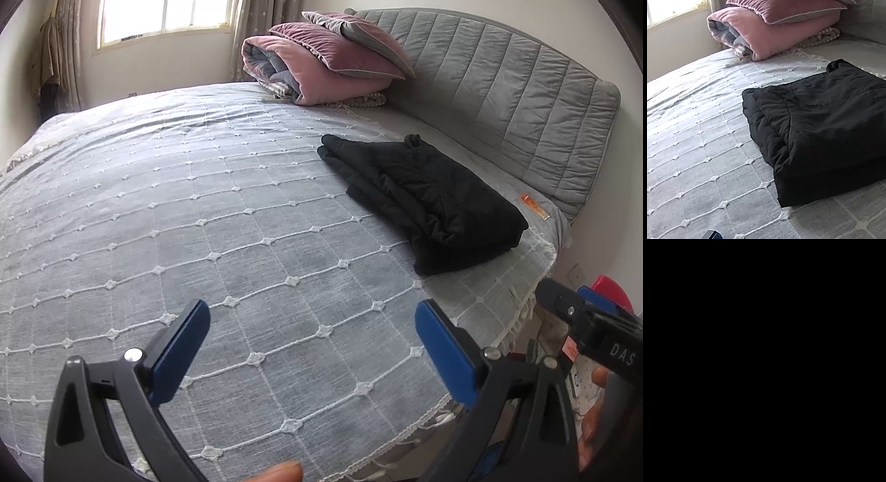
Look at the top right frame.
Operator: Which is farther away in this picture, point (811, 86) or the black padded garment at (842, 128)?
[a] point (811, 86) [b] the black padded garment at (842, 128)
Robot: a
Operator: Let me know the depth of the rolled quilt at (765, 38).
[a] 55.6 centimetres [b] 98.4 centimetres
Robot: b
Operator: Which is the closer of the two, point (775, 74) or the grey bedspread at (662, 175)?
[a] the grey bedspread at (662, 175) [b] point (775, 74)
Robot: a
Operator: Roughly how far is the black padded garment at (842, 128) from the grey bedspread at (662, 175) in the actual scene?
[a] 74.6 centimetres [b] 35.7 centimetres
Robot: b
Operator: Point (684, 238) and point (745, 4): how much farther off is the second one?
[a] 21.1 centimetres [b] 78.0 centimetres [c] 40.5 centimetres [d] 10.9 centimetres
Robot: b
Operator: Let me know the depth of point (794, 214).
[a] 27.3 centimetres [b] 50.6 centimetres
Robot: a
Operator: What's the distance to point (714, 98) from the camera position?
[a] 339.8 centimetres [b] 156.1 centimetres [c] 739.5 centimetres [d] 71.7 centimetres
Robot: d
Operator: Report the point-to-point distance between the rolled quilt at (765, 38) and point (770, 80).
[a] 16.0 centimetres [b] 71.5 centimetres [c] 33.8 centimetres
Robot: c
